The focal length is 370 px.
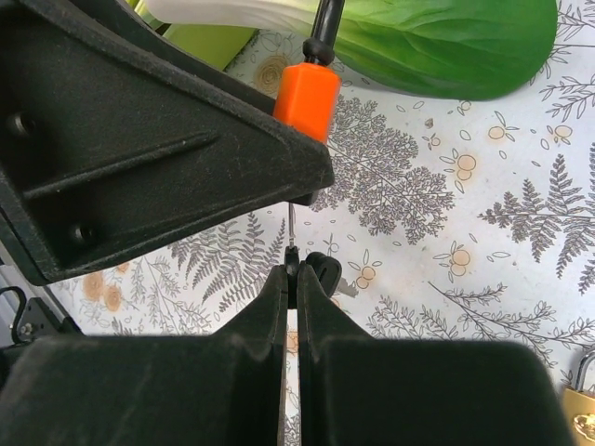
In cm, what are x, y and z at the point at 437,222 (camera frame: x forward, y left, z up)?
(23.4, -9.0, 0.3)

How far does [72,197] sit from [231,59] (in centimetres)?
28.3

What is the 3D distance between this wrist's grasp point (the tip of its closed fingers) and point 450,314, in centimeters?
12.7

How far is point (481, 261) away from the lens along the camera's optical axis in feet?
0.720

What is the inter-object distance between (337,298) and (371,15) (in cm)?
18.1

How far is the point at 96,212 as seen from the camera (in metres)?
0.103

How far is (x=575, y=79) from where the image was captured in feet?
0.673

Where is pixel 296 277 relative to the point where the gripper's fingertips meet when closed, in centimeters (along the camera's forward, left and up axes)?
(-1.7, -0.1, 0.1)

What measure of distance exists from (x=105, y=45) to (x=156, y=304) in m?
0.314

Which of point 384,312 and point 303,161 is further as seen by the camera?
point 384,312

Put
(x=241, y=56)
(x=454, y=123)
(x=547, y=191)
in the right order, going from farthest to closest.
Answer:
1. (x=241, y=56)
2. (x=454, y=123)
3. (x=547, y=191)

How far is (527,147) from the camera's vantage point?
214mm

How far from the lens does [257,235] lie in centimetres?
30.4

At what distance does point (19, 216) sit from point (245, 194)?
5.6 cm

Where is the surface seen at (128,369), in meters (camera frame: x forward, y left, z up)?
(0.033, 0.015, -0.013)

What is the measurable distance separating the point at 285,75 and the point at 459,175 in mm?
160

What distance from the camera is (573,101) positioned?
0.204 metres

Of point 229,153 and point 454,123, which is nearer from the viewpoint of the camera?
point 229,153

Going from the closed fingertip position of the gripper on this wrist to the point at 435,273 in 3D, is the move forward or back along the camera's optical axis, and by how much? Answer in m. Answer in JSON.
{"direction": "forward", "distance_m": 0.083}

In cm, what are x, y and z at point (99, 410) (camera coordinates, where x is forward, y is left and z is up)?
(3.0, 1.7, -1.5)

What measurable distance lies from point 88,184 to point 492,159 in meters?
0.217

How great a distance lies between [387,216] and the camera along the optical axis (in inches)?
9.90

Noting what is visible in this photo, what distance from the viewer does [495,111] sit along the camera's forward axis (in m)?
0.224

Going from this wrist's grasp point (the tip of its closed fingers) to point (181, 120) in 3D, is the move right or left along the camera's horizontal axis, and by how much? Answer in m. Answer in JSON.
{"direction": "left", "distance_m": 0.030}

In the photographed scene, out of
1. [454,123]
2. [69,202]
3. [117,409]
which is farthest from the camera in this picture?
[454,123]

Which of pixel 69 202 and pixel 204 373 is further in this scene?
pixel 69 202

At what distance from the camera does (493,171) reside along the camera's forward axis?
0.221m
